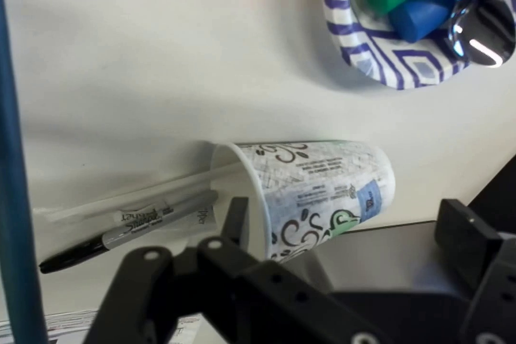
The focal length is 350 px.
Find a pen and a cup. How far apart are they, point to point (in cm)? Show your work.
Pen: pixel (121, 234), depth ≈ 25.0 cm
Cup: pixel (317, 185), depth ≈ 21.5 cm
Difference in the image plane ≈ 14.0 cm
Depth difference = 25.0 - 21.5 = 3.5 cm
Straight-line distance = sqrt(difference in the image plane^2 + depth difference^2) = sqrt(14.0^2 + 3.5^2) = 14.4 cm
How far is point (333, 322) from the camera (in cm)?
7.3
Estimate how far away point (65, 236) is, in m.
0.248
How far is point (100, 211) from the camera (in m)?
0.243
